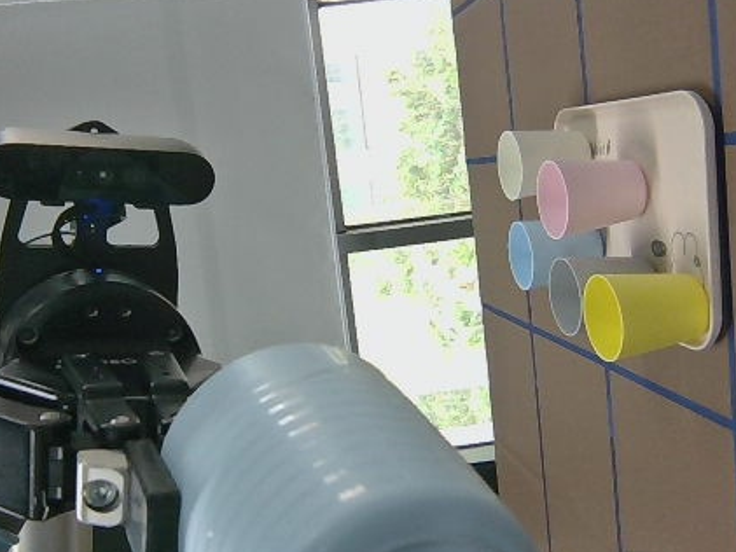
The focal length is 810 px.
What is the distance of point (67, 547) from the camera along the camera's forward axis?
1.626 ft

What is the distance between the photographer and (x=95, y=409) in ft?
0.727

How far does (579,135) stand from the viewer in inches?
35.48

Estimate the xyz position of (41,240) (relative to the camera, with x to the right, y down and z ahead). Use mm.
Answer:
(-133, -15, 321)

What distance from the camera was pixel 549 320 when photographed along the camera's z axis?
1.096 metres

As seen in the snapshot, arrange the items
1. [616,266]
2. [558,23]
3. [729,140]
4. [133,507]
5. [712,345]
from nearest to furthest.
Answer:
[133,507] < [729,140] < [712,345] < [616,266] < [558,23]

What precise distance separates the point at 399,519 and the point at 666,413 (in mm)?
728

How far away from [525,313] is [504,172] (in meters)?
0.312

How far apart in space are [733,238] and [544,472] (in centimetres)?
62.8

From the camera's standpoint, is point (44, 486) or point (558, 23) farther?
point (558, 23)

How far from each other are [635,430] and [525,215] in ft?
1.154

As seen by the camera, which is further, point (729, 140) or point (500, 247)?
point (500, 247)

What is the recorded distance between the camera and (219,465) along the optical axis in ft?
0.581

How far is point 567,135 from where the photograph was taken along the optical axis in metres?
0.901

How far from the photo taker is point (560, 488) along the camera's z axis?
1155 mm

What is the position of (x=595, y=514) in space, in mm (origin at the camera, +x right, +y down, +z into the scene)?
(285, 301, 1041)

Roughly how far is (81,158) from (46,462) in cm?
12.5

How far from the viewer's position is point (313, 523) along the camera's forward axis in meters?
0.151

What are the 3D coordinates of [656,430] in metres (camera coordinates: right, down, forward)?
(0.291, 0.157, 0.840)

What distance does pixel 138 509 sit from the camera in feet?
0.593

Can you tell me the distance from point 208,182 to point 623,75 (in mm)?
595

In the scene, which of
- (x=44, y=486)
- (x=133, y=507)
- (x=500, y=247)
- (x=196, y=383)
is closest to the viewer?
(x=133, y=507)
